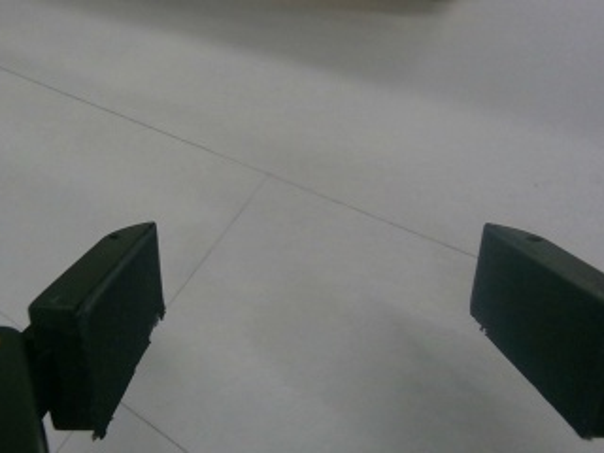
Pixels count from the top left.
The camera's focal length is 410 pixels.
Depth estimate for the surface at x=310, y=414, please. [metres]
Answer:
Roughly 0.11m from the viewpoint.
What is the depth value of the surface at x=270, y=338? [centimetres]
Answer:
12cm.
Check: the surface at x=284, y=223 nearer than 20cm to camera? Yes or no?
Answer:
yes
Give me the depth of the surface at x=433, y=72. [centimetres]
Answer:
That's 19cm.
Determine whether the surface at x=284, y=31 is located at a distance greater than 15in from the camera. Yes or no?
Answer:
no
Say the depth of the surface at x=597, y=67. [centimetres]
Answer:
I'd estimate 19cm.
